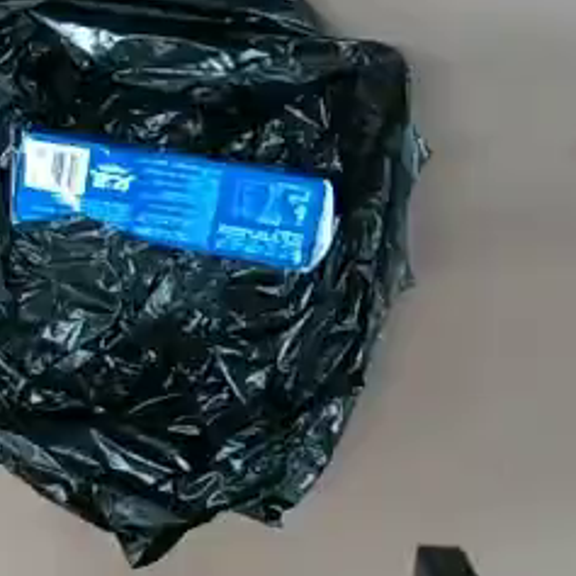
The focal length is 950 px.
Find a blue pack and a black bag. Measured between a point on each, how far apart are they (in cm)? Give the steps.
Blue pack: pixel (171, 195), depth ≈ 53.3 cm
Black bag: pixel (139, 387), depth ≈ 62.8 cm
Difference across the image ≈ 12.4 cm
Depth difference = 62.8 - 53.3 = 9.5 cm
Total distance = sqrt(difference across the image^2 + depth difference^2) = sqrt(12.4^2 + 9.5^2) = 15.6 cm
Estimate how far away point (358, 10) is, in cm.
56.4
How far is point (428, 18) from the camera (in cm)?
56.6
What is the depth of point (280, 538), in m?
0.675
